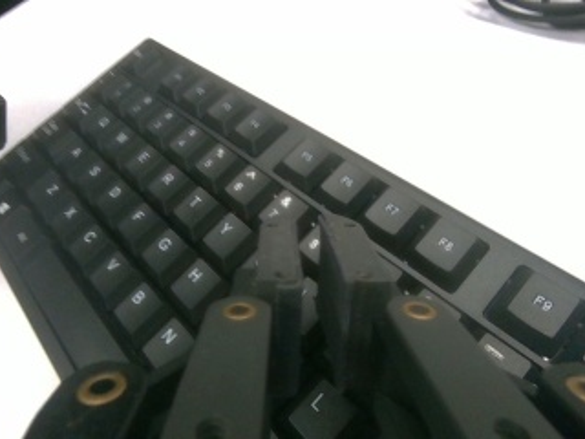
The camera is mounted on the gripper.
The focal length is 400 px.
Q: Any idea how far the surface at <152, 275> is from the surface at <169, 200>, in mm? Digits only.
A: 30
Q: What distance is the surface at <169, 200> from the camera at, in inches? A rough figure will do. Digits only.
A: 6
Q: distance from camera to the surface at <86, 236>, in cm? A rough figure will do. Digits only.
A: 15
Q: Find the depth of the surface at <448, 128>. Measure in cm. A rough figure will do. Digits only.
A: 17
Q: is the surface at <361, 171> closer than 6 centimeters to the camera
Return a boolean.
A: False
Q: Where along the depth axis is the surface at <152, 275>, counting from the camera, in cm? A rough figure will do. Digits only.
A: 14
